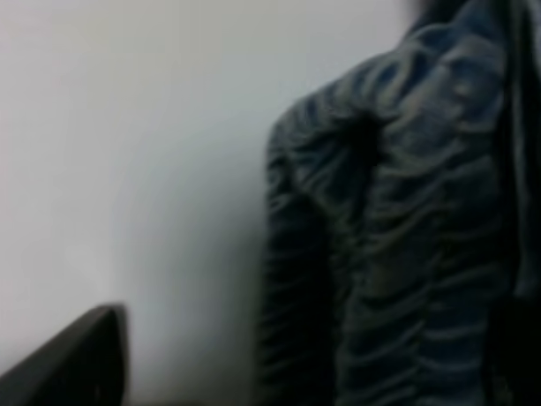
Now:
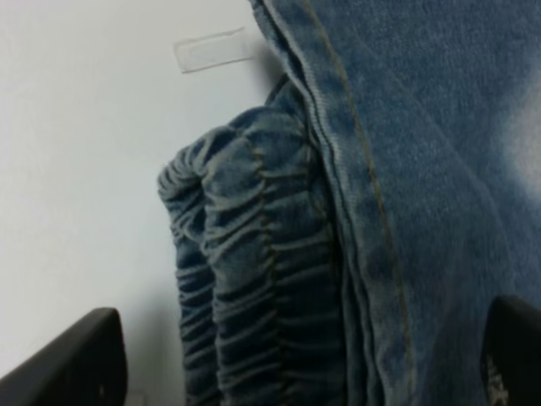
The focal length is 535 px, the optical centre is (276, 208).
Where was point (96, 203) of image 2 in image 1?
[176, 142]
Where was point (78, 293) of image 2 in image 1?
[140, 264]
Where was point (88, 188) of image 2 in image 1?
[167, 119]
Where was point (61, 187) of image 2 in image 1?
[131, 113]
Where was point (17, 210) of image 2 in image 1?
[68, 138]
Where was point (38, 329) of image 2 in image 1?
[81, 308]
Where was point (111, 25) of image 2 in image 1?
out of view
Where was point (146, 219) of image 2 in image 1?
[237, 172]
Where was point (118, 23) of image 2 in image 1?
out of view
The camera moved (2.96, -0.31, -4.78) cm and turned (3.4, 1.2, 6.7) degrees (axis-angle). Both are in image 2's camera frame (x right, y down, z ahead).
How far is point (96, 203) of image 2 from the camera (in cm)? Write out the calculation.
Same point in image 1: (176, 142)
Lens distortion: small
With the camera's turn undone = (176, 142) rotated by (-3.4, -1.2, -6.7) degrees = (160, 186)
Disparity in x = 160 - 96 = 64 px
Pixels from centre = 160 - 276 = -116 px
Depth = (focal length * move right - pixels from centre * move ahead) / disparity = (535 * 2.96 - (-116) * (-4.78)) / 64 = (1583.6 - 554.48) / 64 = 1029.12 / 64 = 16.1 cm
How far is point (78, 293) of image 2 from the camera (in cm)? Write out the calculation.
Same point in image 1: (140, 264)
Lens distortion: small
With the camera's turn undone = (140, 264) rotated by (-3.4, -1.2, -6.7) degrees = (136, 313)
Disparity in x = 136 - 78 = 58 px
Pixels from centre = 136 - 276 = -140 px
Depth = (focal length * move right - pixels from centre * move ahead) / disparity = (535 * 2.96 - (-140) * (-4.78)) / 58 = (1583.6 - 669.2) / 58 = 914.4 / 58 = 15.8 cm
